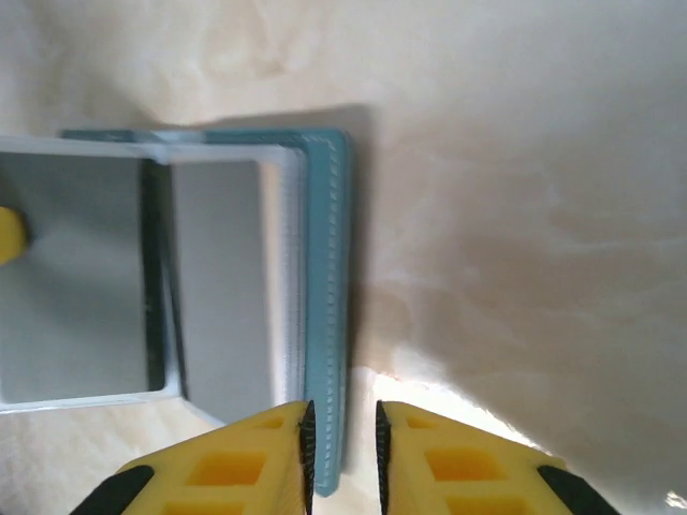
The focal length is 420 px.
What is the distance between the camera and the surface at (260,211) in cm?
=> 11 cm.
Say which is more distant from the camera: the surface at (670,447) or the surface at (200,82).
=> The surface at (200,82).
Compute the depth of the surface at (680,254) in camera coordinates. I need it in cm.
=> 7 cm.
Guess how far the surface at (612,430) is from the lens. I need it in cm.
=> 8 cm.
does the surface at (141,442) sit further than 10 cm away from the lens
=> Yep.
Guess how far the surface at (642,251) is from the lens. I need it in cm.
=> 8 cm.
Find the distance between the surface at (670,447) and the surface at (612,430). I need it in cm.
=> 1 cm.
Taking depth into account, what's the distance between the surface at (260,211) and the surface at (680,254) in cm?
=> 9 cm.
